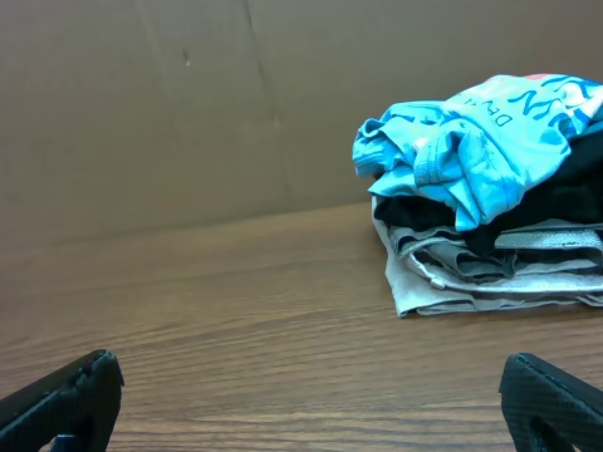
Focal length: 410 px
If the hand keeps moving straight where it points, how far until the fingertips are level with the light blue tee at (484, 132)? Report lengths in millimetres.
275
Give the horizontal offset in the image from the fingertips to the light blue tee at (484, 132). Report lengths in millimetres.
right 145
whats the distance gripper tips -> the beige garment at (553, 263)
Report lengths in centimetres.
32.6
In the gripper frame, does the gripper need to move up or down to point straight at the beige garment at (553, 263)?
down
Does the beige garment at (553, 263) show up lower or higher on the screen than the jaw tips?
higher
